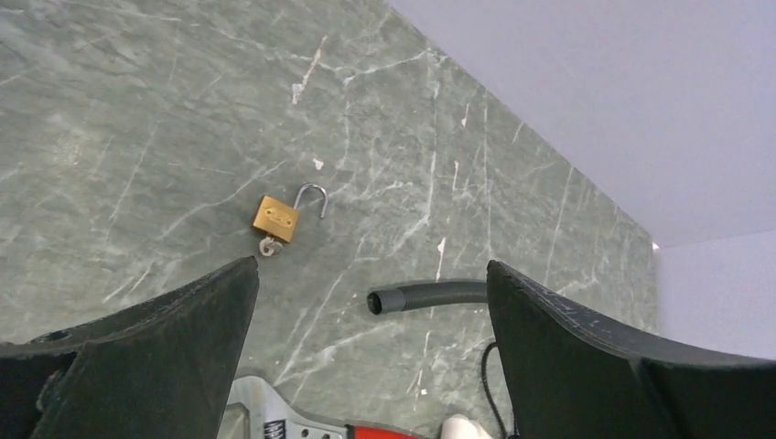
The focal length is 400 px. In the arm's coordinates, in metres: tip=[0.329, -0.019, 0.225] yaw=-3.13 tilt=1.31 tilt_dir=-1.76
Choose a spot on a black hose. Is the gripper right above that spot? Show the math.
Black hose: pixel (415, 296)
Spot straight below the gripper: (217, 318)
Error right in the image ≈ 0.185 m
Error up in the image ≈ 0.034 m
Image right, in the arm's axes = (cos(yaw), sin(yaw)) = (cos(-3.13), sin(-3.13)) = (-1.000, -0.012)
Image up, in the arm's axes = (-sin(yaw), cos(yaw)) = (0.012, -1.000)
Move = error right × image right + error up × image up = 0.185 × (-1.000, -0.012) + 0.034 × (0.012, -1.000) = (-0.185, -0.036) m
Target = tip + move = (0.329, -0.019) + (-0.185, -0.036) = (0.144, -0.055) m
Length of the move = √((-0.185)² + (-0.036)²) = 0.188 m
Lined up (within 0.02 m)? 0.188 ≥ 0.02, so no
